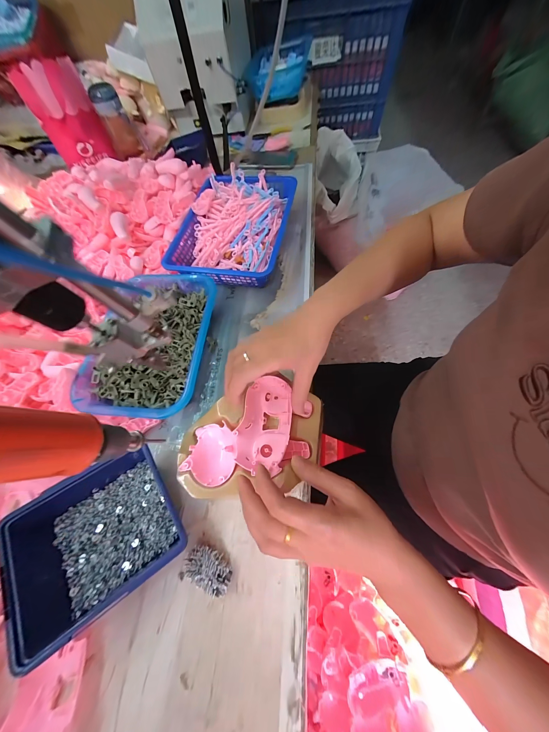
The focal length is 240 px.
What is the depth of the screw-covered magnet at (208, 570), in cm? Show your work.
Edge pixels: (186, 556), (230, 581)
True size ≈ 5.9 cm
Size in pixels = √((230 − 186)² + (581 − 556)²) = 51 px
Depth = focal length × true size / size in pixels = 240 × 5.9 / 51 = 27.8 cm
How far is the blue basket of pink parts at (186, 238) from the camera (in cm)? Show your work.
Edge pixels: (267, 173), (237, 285)
True size ≈ 24.1 cm
Size in pixels = √((267 − 237)² + (285 − 173)²) = 116 px
Depth = focal length × true size / size in pixels = 240 × 24.1 / 116 = 49.9 cm
